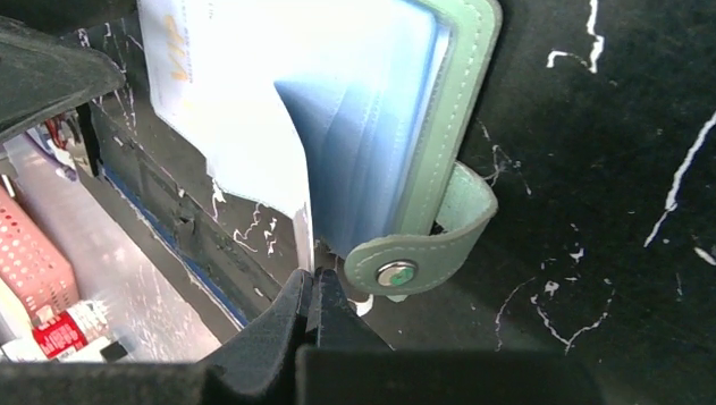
Q: Which one is less deep in the scene, the spot at 275,192 or the spot at 47,163?
A: the spot at 275,192
Q: How far back from the lens is the spot at 52,89? I need it in cm.
A: 16.1 cm
Q: Checking: how far is the spot at 663,194 from my camera right now? I need it in cm.
A: 10.0 cm
Q: How far away does the spot at 614,56 sit from the point where this was shot? I need it in cm.
A: 9.6 cm
Q: Compute the depth of the spot at 244,86 in camera coordinates. I need it in cm.
A: 16.7 cm
Q: Tell me how far it is between the spot at 182,77 and the spot at 244,86. I need it in cm.
A: 4.2 cm
